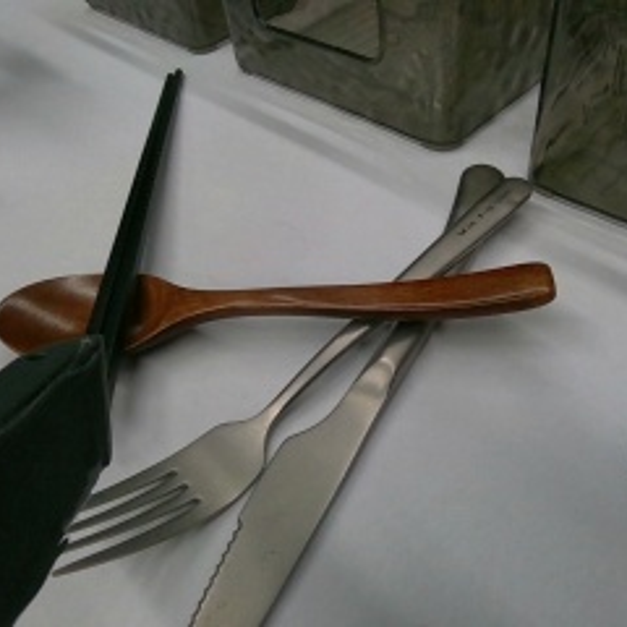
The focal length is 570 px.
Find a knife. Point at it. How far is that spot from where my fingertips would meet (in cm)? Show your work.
Where the fingertips would meet: at (357, 347), depth ~ 11.2 cm
Knife: at (288, 502), depth ~ 15.0 cm
Forward = object depth - fingertip depth = 15.0 - 11.2 = 3.8 cm
Right of the fingertips ~ -1.5 cm
Down from the fingertips ~ 4.4 cm
Straight-line distance = sqrt(forward**2 + right**2 + down**2) = sqrt(3.8**2 + (-1.5)**2 + 4.4**2) = 6.0 cm
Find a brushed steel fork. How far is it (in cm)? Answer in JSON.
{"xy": [176, 495], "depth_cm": 15.5}
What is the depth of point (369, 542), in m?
0.142
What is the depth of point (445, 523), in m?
0.142
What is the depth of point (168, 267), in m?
0.221
